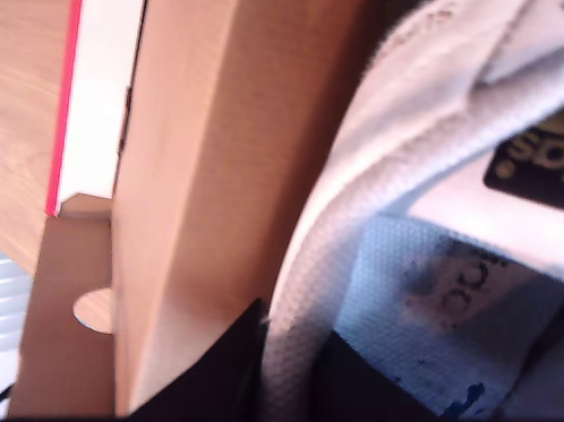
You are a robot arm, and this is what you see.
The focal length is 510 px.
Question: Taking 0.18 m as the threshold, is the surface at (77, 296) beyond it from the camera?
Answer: Yes

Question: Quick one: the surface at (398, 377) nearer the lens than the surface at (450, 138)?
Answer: No

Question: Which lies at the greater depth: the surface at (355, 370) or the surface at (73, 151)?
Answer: The surface at (73, 151)

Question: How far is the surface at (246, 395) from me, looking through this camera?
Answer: 0.092 m

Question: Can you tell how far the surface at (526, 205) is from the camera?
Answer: 0.070 m

